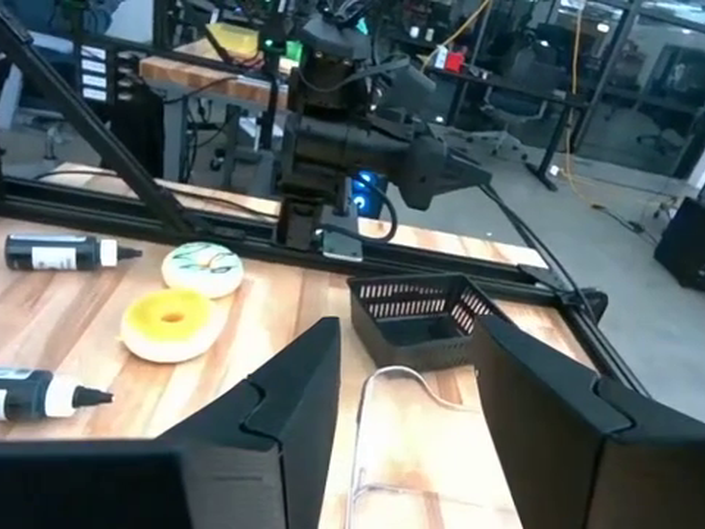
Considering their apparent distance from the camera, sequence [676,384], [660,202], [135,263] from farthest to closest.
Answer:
[660,202], [676,384], [135,263]

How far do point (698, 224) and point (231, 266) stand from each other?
332.4 cm

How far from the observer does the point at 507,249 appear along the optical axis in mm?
769

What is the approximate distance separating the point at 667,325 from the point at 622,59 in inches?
129.35

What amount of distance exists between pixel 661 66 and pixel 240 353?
5563 mm

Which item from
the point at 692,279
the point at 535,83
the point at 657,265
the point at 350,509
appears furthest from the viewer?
the point at 535,83

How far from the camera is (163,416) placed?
0.371m

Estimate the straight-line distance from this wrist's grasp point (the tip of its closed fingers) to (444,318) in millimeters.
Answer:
467

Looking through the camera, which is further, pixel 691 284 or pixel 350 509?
pixel 691 284

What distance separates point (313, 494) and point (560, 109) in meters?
5.161

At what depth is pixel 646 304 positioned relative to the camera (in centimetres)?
262.3

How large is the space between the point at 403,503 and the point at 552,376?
31.5 centimetres

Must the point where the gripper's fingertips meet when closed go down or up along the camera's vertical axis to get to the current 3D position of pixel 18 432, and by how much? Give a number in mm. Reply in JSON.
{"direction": "down", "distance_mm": 97}

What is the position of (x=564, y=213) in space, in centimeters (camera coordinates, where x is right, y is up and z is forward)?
(168.8, 40.3, 371.8)

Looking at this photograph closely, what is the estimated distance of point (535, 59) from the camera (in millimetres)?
3962

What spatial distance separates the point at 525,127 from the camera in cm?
474.1

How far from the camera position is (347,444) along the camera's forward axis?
1.254 feet

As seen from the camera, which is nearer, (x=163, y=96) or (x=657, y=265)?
(x=163, y=96)

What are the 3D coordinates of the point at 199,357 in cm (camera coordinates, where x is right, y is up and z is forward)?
(-13.7, -8.3, 43.3)

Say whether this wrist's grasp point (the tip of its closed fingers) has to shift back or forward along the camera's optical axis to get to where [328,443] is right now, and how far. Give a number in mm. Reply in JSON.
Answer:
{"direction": "back", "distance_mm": 18}

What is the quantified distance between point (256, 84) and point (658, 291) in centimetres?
261.6

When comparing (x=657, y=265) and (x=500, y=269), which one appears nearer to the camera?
(x=500, y=269)

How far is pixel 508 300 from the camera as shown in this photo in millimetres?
630

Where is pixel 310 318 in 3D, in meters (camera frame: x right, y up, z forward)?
(-0.044, -0.057, 0.516)

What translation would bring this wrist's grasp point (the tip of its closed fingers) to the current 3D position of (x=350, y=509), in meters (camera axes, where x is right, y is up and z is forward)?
(-0.017, -0.153, 0.224)

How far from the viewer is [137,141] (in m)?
1.636

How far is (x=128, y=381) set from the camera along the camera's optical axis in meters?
0.392
